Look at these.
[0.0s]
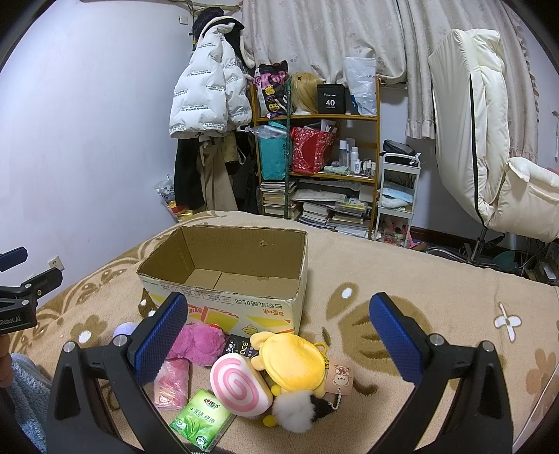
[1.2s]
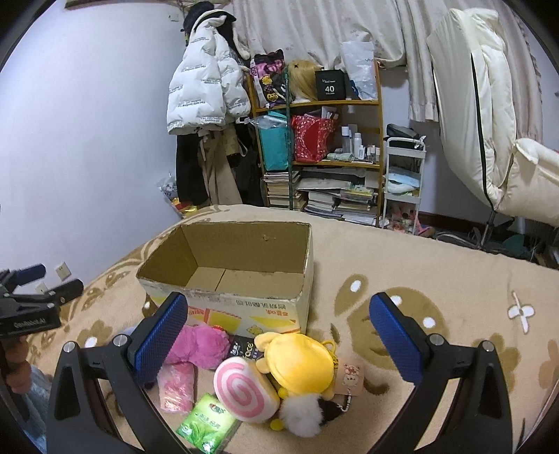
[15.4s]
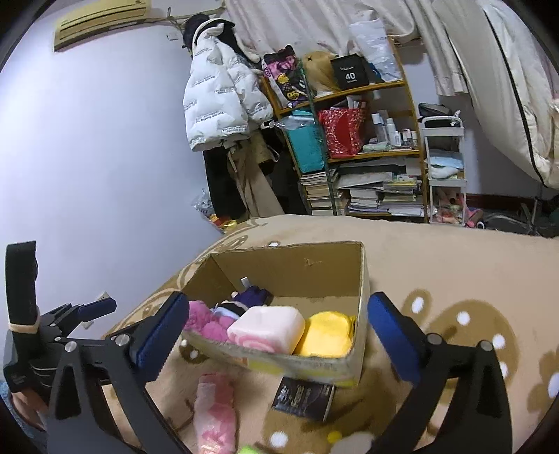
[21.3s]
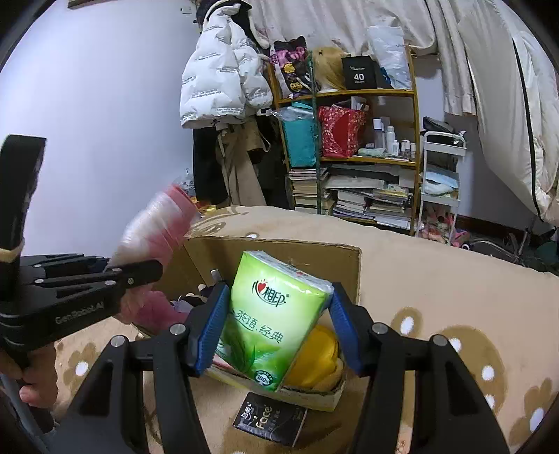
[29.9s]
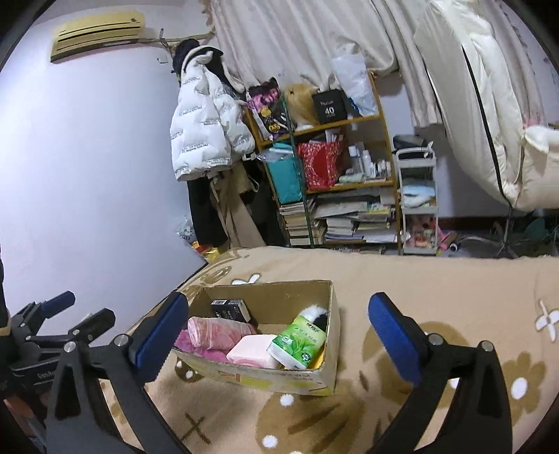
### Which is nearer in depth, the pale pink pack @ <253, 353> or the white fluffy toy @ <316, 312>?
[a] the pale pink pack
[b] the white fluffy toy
[a] the pale pink pack

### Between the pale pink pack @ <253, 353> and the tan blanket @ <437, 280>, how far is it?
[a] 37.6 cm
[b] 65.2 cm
[a] 37.6 cm

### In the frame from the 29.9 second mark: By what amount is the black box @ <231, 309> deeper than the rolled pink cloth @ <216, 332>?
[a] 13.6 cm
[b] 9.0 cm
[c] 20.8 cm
[b] 9.0 cm

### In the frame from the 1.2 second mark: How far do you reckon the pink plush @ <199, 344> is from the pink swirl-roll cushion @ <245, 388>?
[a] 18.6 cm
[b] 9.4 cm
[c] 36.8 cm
[b] 9.4 cm

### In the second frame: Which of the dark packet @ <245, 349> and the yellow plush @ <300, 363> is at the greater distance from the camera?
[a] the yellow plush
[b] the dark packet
[b] the dark packet

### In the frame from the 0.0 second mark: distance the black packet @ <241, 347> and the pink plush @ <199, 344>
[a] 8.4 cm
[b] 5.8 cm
[b] 5.8 cm

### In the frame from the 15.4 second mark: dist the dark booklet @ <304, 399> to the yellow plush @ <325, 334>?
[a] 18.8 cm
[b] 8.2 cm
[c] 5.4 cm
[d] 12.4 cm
[b] 8.2 cm

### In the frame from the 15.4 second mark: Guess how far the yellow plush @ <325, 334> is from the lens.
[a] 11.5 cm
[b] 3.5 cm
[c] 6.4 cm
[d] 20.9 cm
[d] 20.9 cm

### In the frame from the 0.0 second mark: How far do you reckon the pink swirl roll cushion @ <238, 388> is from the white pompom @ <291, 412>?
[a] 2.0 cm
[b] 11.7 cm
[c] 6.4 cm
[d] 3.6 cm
[c] 6.4 cm

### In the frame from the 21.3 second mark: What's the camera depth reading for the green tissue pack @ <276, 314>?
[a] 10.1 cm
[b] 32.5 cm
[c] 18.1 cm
[a] 10.1 cm

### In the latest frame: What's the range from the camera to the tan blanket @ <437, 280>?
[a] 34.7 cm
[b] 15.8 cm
[a] 34.7 cm

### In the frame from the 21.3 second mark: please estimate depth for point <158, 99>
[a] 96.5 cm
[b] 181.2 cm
[a] 96.5 cm

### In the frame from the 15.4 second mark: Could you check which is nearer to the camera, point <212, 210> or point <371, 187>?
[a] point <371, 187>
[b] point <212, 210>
[a] point <371, 187>

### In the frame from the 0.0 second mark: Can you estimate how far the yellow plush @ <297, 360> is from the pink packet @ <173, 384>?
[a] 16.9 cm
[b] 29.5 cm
[a] 16.9 cm

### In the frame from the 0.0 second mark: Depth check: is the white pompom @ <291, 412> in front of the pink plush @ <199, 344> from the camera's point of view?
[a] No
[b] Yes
[b] Yes

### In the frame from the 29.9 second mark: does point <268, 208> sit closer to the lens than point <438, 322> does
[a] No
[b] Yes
[a] No

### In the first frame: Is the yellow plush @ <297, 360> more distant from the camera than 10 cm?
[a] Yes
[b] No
[a] Yes

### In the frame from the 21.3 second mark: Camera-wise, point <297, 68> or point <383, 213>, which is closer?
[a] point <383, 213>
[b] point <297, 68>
[b] point <297, 68>

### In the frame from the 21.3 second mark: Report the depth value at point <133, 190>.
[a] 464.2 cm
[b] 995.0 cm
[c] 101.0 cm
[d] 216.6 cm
[c] 101.0 cm

